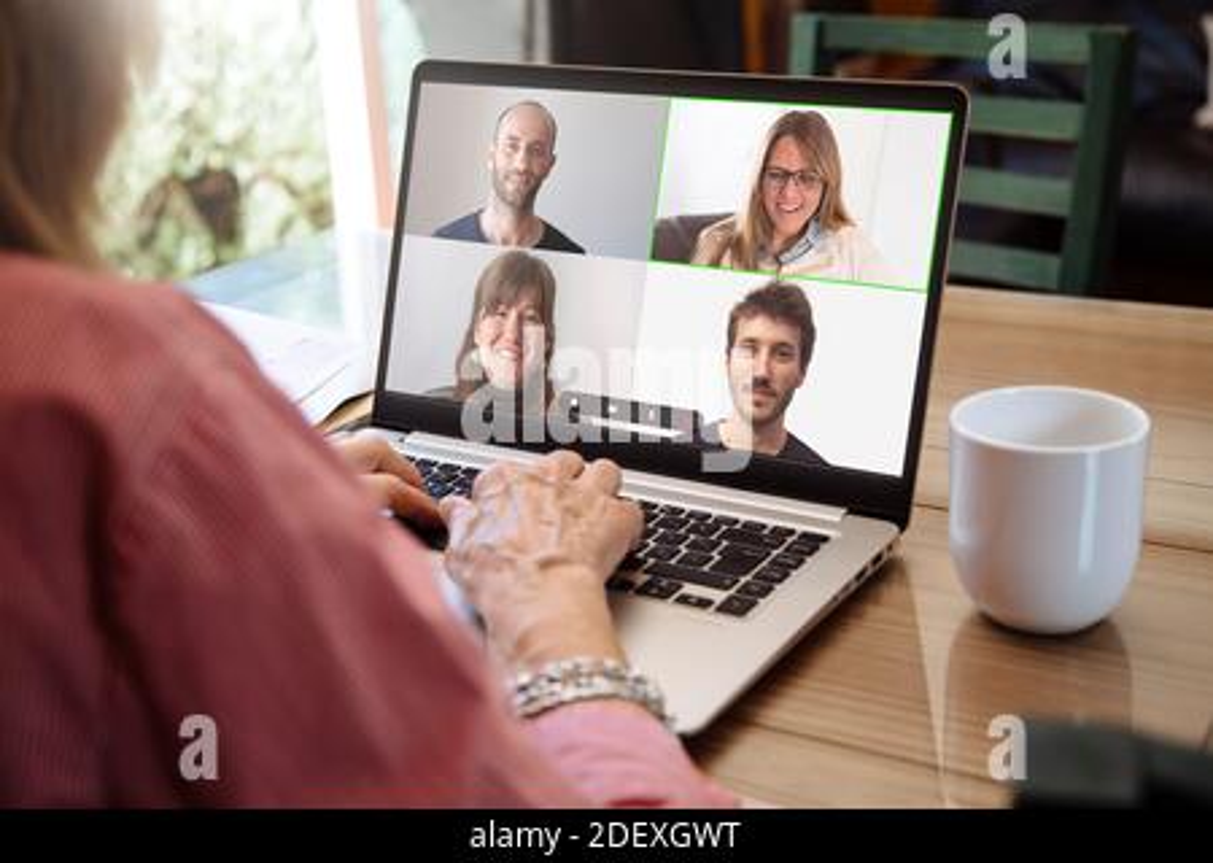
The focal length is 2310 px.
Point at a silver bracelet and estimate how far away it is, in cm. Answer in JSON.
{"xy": [586, 686], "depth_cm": 101.6}
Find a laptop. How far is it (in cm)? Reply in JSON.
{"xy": [680, 327], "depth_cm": 130.8}
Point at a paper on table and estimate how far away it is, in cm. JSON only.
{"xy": [300, 360], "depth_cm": 153.1}
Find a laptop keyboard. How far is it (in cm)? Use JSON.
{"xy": [680, 551], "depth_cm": 121.6}
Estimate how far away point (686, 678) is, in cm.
109.4
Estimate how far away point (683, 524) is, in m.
1.249
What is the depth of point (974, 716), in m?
1.083
